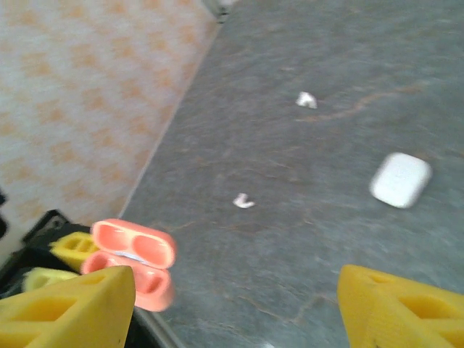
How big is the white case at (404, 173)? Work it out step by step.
Actual span ≈ 5.9 cm
Edge pixels: (385, 202), (415, 157)
Span in the image = √((415 − 385)² + (202 − 157)²) = 54 px
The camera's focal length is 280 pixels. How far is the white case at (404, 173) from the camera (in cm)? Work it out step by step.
Distance from the camera = focal length × actual span ÷ span in the image = 280 × 5.9 ÷ 54 = 30.6 cm
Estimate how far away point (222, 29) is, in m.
0.728
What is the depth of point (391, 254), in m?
0.304
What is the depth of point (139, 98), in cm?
73.4
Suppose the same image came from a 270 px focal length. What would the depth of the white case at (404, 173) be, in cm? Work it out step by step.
Distance from the camera = focal length × actual span ÷ span in the image = 270 × 5.9 ÷ 54 = 29.5 cm
